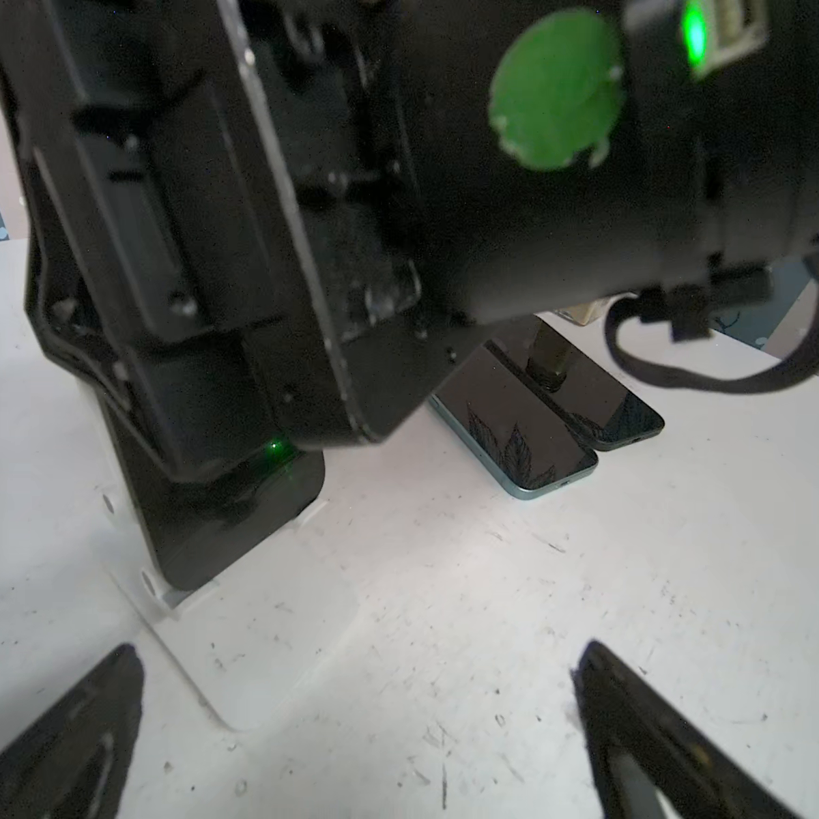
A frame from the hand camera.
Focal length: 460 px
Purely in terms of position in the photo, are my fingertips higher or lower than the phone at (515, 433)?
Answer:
Lower
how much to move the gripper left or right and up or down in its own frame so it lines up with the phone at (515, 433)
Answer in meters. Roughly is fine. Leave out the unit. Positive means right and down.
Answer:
[0.10, 0.06]
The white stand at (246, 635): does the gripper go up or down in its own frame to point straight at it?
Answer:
down
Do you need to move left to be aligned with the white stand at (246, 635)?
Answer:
Yes
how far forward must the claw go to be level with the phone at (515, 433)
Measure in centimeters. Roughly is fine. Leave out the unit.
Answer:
19
